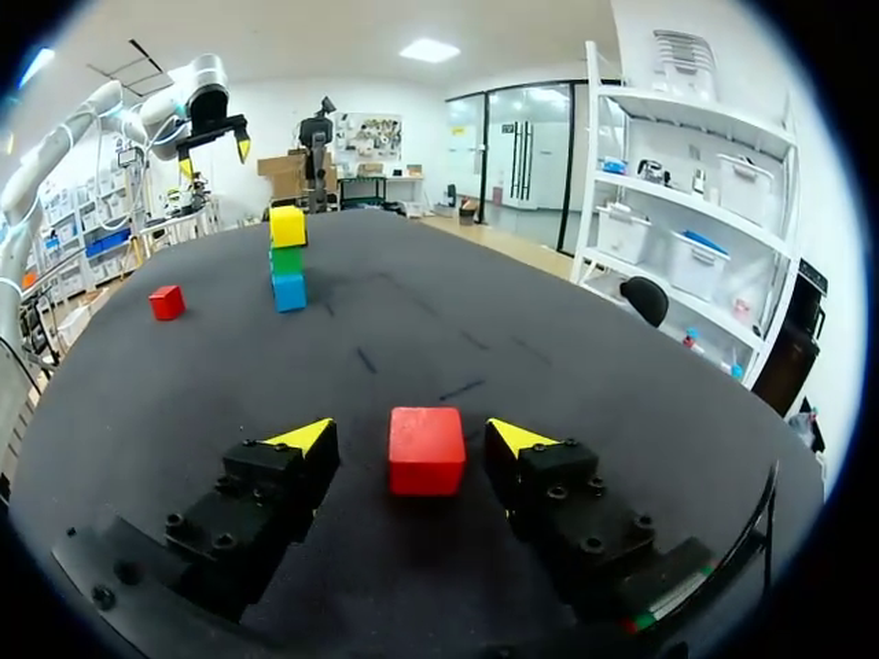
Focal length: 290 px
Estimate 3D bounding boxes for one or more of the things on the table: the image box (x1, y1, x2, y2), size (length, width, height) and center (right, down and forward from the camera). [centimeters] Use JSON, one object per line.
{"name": "red cube", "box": [389, 408, 466, 497], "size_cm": [2.9, 2.8, 3.1], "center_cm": [-0.6, 5.7, 11.7]}

